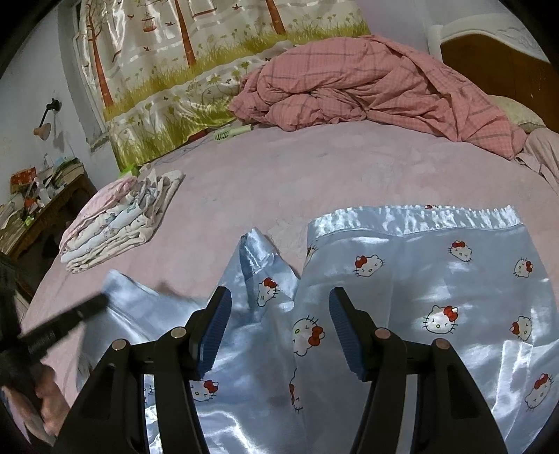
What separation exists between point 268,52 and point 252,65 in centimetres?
9.8

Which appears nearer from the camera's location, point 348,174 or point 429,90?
point 348,174

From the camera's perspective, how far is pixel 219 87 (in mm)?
800

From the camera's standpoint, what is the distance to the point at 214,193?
0.411m

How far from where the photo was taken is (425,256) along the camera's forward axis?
173mm

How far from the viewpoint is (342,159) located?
1.228 feet

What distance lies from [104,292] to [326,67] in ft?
2.579

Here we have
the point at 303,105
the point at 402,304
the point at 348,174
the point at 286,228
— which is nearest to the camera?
the point at 402,304

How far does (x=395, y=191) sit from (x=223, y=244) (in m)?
0.245

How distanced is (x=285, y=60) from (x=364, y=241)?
2.289ft

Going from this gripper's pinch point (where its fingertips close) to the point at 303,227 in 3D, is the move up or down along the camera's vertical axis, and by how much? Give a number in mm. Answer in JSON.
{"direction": "up", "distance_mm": 47}

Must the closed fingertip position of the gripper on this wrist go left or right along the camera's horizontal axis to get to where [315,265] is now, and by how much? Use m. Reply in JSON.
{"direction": "right", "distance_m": 0.032}

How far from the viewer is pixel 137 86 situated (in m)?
0.663

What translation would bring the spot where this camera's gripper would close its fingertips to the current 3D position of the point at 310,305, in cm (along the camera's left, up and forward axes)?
(-2.3, -1.8, 3.2)

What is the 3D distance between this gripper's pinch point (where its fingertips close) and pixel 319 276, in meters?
0.062

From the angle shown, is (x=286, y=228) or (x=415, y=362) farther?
(x=286, y=228)

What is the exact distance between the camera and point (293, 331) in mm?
152

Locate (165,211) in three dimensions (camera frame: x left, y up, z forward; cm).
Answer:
(24.9, 5.2, 42.1)

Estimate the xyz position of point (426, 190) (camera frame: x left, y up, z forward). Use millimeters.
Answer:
(-206, 64, 246)

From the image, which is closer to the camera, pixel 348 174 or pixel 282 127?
pixel 348 174

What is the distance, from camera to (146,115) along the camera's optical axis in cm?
77.3

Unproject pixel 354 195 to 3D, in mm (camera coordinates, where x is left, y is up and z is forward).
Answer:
(-103, 55, 280)

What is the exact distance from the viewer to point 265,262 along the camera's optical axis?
9.03 inches

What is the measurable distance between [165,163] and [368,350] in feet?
3.182

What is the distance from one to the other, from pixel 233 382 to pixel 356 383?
0.295 ft

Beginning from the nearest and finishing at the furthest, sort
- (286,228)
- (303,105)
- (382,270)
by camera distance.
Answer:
1. (382,270)
2. (286,228)
3. (303,105)

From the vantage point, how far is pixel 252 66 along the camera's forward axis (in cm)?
74.0
